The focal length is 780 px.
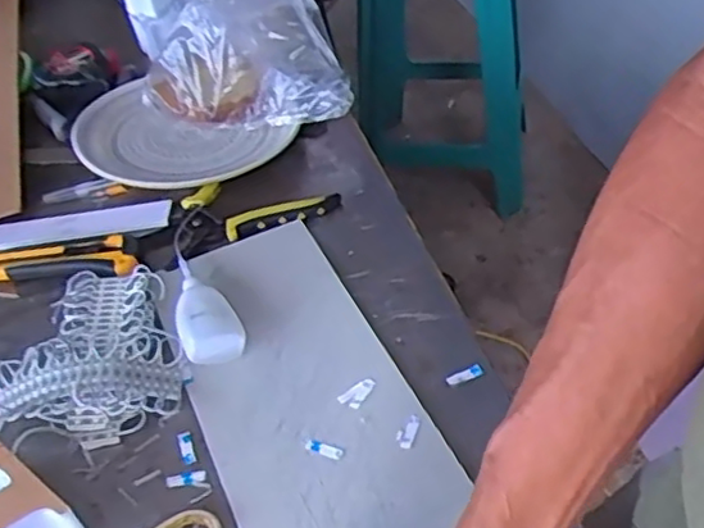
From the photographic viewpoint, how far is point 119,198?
2.363ft

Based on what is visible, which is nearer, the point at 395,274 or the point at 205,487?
the point at 205,487

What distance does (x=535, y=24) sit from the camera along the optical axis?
1708mm

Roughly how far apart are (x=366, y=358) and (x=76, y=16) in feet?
2.53

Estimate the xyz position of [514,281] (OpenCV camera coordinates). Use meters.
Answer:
(0.330, 0.035, 1.576)

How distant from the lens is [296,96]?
2.402 ft

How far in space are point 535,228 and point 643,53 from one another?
22.70 inches

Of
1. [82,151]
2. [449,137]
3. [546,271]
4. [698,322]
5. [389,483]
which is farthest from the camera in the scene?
[449,137]

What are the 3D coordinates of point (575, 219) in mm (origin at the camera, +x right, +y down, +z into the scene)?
(489, -97, 1701)

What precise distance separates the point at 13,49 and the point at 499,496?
2.491 ft

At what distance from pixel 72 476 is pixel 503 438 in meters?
0.32

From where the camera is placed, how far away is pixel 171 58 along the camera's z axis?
76.1 centimetres

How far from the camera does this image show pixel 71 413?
52.7 cm

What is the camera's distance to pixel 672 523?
0.44 meters

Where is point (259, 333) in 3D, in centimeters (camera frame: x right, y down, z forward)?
(-6.9, 5.2, 58.6)

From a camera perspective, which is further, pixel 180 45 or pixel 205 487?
pixel 180 45

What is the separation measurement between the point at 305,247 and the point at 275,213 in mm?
46

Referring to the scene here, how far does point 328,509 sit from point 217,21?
1.484 feet

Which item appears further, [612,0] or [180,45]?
[612,0]

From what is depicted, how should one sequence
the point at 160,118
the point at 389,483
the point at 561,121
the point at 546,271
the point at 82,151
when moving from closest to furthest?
the point at 389,483, the point at 82,151, the point at 160,118, the point at 546,271, the point at 561,121

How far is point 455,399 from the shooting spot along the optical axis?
53.5cm

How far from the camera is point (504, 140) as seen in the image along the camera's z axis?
1.75 m

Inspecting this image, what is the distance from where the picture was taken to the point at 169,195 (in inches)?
27.63
